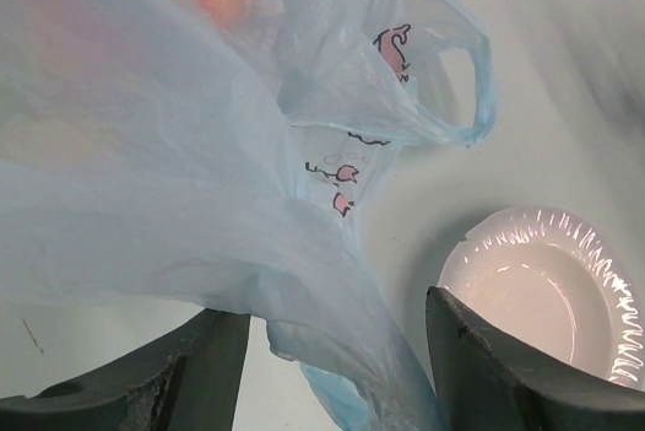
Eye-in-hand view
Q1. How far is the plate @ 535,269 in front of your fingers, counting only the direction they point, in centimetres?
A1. 16.0 cm.

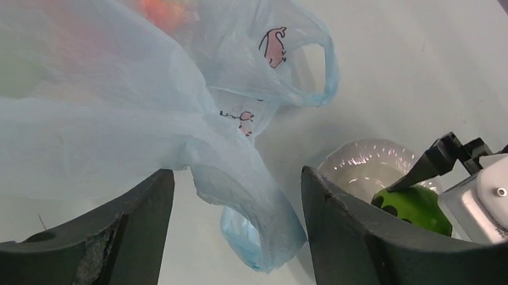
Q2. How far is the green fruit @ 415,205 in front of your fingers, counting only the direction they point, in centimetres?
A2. 6.9 cm.

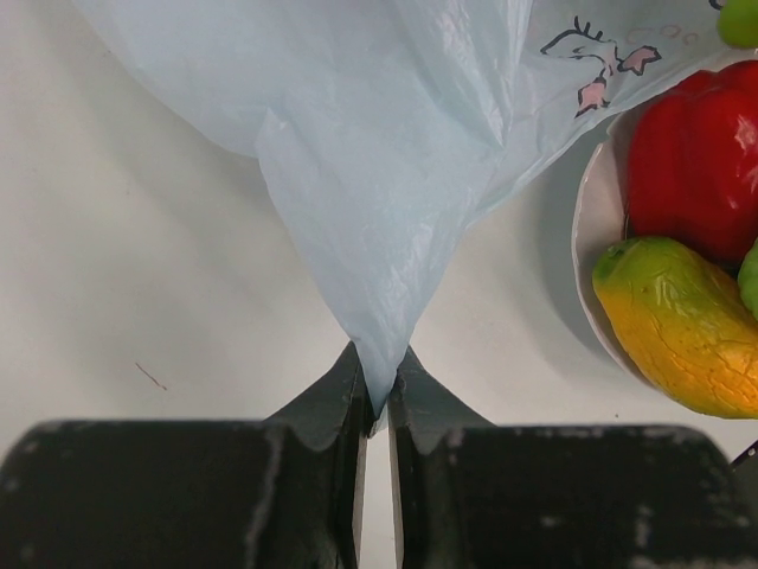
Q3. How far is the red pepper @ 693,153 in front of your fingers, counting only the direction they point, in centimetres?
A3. 9.6 cm.

